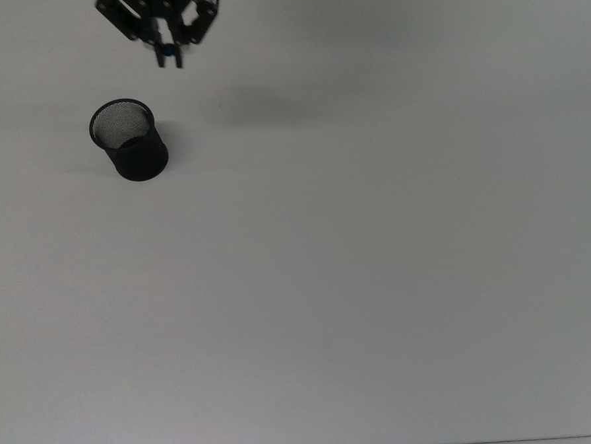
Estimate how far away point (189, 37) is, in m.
0.676
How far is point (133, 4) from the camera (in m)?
0.637
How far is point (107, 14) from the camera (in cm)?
64.6
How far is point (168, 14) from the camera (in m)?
0.642
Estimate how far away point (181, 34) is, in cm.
67.3
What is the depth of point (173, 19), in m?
0.648
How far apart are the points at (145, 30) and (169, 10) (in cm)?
4.8
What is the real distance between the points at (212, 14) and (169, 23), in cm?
4.9
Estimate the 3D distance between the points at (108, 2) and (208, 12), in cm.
10.6
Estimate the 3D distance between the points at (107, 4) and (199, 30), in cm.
9.8
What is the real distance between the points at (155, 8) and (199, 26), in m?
0.049
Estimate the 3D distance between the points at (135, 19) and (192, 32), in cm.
6.9
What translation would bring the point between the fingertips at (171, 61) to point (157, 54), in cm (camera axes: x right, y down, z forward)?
-0.8, -0.3, -2.4
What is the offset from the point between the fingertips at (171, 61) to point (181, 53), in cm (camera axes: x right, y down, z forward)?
1.9, -0.5, -2.0
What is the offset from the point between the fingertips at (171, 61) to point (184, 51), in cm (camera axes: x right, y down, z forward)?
2.2, -0.7, -2.1
